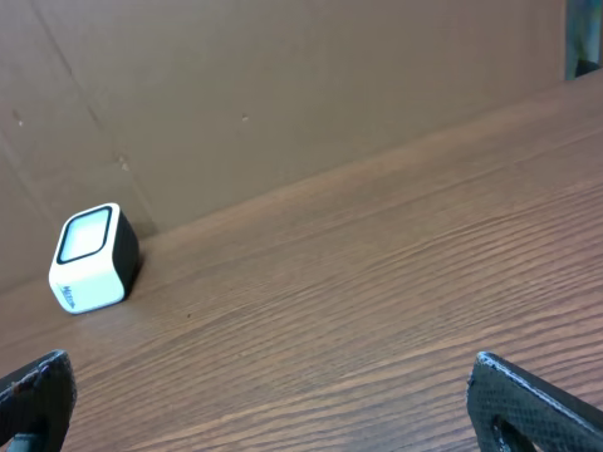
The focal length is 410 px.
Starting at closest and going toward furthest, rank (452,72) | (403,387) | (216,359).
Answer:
(403,387), (216,359), (452,72)

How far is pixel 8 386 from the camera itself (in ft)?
0.23

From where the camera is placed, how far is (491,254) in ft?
1.24

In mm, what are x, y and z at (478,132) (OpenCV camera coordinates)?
(247, -132, 593)

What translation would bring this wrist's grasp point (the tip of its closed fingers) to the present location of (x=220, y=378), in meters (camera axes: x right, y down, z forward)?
(-0.061, 0.095, 0.248)

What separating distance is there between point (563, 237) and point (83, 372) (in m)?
0.47

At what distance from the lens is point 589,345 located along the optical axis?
0.28 meters

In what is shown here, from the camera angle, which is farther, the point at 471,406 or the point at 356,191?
the point at 356,191

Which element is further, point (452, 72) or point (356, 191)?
point (452, 72)

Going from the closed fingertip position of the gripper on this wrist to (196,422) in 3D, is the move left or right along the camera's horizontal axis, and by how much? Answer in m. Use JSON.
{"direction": "left", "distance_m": 0.074}

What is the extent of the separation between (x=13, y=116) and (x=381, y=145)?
1.751ft

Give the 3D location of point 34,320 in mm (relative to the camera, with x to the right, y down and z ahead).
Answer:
(-360, 128, 520)

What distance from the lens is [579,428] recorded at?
65 mm

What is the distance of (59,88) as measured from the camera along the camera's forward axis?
526 mm

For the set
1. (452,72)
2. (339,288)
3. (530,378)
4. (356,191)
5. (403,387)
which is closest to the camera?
(530,378)

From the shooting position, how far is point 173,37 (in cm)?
52.3

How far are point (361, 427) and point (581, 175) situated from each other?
1.148 ft

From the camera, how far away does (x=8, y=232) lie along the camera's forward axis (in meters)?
0.60

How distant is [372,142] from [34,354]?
53.7cm

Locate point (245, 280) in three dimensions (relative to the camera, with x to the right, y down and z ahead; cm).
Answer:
(-6.3, 6.1, 45.4)

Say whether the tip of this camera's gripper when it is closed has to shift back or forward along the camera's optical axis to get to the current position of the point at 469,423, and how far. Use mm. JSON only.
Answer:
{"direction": "forward", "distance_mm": 160}

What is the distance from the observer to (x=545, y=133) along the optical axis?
1.742 feet

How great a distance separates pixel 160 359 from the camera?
382 millimetres

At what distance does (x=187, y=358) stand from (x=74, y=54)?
42.3 centimetres

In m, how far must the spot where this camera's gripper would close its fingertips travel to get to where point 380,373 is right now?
0.23

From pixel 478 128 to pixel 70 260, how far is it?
1.911ft

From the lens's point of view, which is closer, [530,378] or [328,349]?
[530,378]
